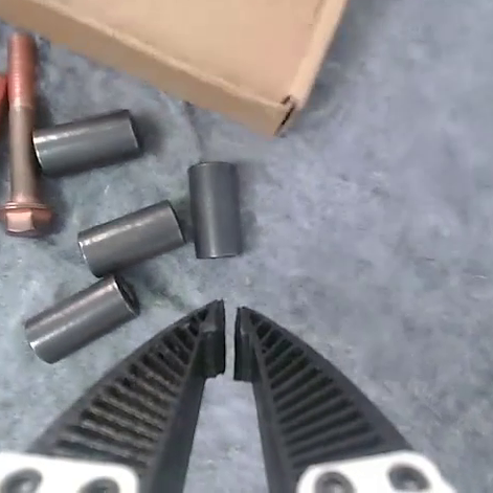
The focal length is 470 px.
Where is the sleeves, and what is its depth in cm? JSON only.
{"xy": [132, 237], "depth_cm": 16.4}
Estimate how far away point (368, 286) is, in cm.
18.7
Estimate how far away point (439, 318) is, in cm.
18.8
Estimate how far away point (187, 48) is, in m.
0.187
